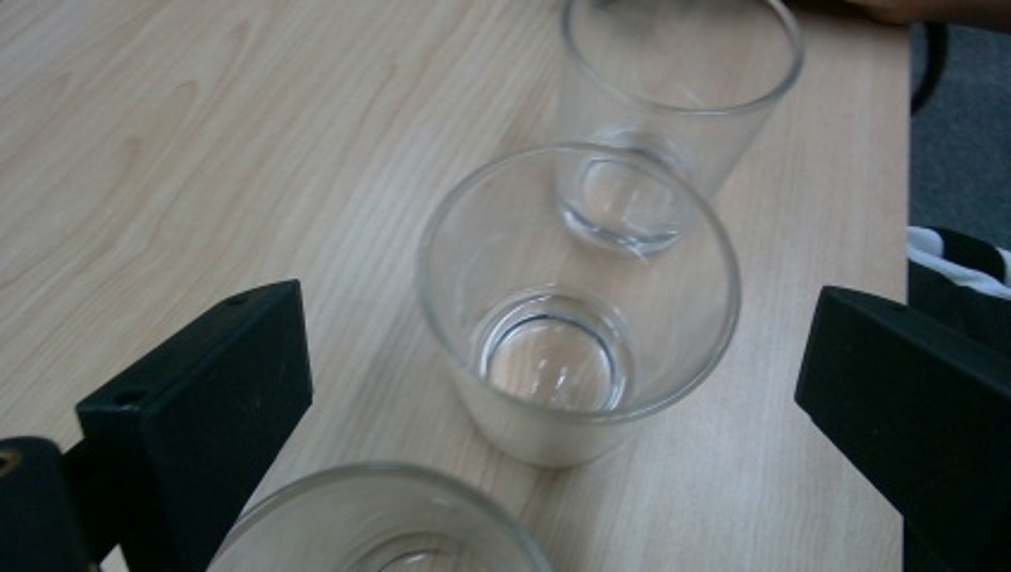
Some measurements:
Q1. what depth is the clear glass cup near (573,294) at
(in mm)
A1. I'd estimate 204 millimetres.

